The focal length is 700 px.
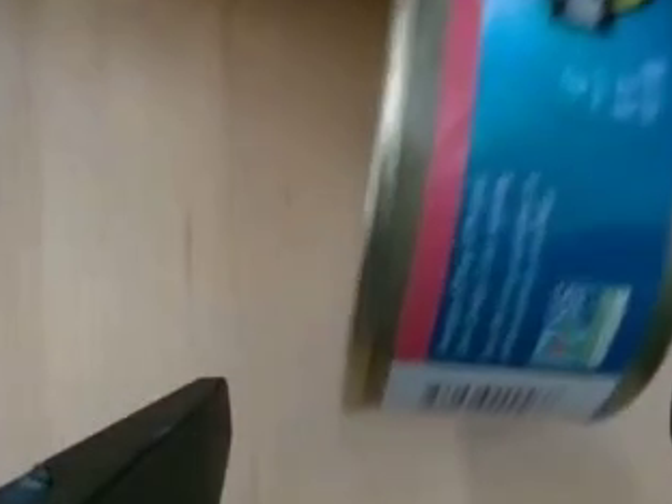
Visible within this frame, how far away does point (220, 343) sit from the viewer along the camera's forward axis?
0.540 feet

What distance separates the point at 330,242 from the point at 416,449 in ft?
0.172

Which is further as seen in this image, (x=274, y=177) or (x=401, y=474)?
(x=274, y=177)

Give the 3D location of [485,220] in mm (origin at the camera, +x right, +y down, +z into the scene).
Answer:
(19, -4, 88)

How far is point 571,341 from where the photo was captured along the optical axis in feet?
0.307

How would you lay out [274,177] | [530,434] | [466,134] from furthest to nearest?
[274,177] → [530,434] → [466,134]

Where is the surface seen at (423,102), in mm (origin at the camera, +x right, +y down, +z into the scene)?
(11, -19, 88)

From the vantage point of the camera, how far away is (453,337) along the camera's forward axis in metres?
0.094

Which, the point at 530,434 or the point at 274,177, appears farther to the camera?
the point at 274,177

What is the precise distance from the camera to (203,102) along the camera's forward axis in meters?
0.181

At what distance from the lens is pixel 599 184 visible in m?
0.087

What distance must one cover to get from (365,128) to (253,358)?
0.206 ft

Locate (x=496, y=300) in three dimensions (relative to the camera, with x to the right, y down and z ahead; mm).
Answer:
(21, 6, 91)

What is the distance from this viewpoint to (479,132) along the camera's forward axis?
8.7 centimetres

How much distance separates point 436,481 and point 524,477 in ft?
0.065

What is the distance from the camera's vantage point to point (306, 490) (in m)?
0.154

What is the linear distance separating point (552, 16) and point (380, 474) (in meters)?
0.104

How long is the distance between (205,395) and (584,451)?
0.094 meters

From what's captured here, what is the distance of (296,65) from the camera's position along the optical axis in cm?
18.1

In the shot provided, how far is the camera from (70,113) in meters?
0.184

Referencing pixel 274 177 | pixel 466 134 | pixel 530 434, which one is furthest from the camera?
pixel 274 177

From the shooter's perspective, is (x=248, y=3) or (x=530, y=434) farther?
(x=248, y=3)

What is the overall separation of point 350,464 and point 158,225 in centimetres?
7.4
